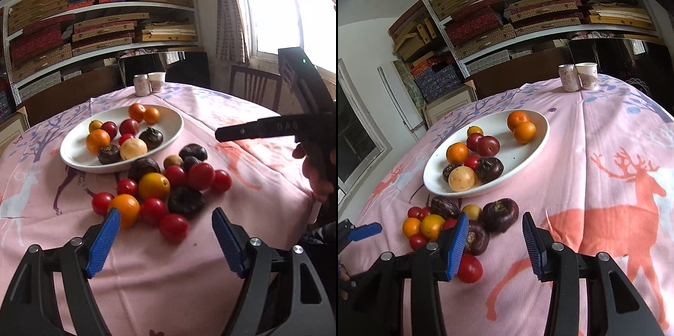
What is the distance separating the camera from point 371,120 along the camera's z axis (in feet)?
3.324

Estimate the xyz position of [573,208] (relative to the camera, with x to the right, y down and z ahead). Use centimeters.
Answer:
(7.4, 4.3, 16.1)

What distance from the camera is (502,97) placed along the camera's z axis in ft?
2.107

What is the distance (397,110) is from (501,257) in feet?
5.510

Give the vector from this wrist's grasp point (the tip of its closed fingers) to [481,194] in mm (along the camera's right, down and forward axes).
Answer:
(-27, -7, 88)

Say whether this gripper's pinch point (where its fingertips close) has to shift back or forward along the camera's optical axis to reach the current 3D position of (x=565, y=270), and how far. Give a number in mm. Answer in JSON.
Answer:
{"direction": "back", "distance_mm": 70}

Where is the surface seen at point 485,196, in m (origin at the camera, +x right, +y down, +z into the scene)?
(-0.029, 0.042, 0.227)

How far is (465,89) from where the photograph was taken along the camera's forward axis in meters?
1.268

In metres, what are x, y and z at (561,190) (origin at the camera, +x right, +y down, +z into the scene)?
(0.069, 0.026, 0.186)

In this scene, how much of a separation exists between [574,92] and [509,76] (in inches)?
35.84

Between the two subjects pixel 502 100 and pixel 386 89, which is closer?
pixel 502 100

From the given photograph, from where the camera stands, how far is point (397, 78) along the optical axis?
1185 millimetres

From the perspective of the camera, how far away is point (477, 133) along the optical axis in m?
0.310

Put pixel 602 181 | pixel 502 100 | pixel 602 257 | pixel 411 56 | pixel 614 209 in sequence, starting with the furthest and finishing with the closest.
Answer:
pixel 411 56 → pixel 502 100 → pixel 602 181 → pixel 614 209 → pixel 602 257

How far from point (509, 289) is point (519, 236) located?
2.33 inches

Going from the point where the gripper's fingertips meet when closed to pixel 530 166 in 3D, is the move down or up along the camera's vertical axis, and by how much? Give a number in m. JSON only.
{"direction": "up", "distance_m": 0.046}

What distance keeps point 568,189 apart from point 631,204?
0.269 ft

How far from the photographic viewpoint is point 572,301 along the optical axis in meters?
0.039

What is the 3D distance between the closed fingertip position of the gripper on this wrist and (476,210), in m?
0.070

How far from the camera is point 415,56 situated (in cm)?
119.4

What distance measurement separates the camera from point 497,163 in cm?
23.1

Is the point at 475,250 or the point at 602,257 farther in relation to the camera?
the point at 475,250

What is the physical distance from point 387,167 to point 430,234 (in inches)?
53.61

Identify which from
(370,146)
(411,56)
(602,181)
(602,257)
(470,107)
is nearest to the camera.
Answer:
(602,257)

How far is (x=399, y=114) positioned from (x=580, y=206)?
1.696 meters

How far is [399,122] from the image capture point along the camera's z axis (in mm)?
1279

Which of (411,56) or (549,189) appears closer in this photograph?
(549,189)
